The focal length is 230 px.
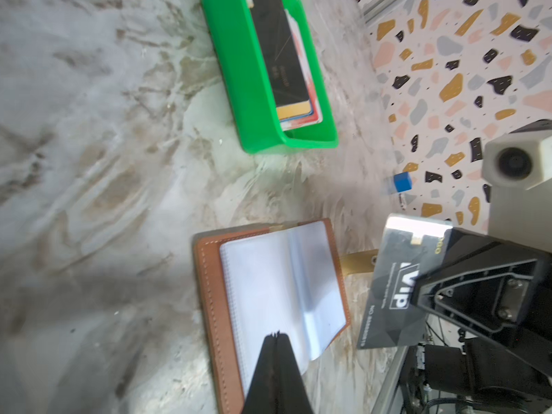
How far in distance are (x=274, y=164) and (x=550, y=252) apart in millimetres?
206

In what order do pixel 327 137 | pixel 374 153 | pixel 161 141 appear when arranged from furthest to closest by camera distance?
pixel 374 153
pixel 327 137
pixel 161 141

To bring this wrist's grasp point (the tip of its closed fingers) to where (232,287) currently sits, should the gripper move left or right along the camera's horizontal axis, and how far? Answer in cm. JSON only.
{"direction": "left", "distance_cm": 2.5}

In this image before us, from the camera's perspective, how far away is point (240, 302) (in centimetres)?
13.6

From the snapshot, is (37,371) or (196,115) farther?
(196,115)

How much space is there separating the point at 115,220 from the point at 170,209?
25mm

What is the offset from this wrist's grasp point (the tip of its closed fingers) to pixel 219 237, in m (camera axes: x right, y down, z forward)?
(-0.033, -0.036, 0.043)

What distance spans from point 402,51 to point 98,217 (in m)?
0.824

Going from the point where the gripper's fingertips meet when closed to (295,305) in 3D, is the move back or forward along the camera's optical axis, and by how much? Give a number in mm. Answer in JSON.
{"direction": "forward", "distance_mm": 78}

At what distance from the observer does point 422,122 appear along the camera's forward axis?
648mm

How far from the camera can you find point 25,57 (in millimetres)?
91

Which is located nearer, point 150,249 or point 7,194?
point 7,194

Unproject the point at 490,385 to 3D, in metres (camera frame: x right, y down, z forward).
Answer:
(0.287, 0.223, 0.302)

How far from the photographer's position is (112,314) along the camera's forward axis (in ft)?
0.308

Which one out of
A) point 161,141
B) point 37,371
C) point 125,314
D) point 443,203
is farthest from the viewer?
point 443,203

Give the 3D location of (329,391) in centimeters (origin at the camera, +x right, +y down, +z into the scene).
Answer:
(4.6, 14.9, 19.5)

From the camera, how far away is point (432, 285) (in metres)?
0.149

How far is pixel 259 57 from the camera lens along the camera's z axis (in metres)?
0.143

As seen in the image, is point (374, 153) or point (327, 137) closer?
point (327, 137)

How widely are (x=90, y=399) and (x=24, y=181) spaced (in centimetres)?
7.8

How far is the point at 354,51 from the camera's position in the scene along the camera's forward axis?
0.503 metres

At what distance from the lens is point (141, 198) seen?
0.369 ft

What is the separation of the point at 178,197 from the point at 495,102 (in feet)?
2.481

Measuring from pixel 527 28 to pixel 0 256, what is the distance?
0.872 meters

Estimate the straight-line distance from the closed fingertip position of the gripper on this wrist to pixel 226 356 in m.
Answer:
0.048

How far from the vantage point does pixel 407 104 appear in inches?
26.23

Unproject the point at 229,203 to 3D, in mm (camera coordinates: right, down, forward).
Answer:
(-31, -2, 154)
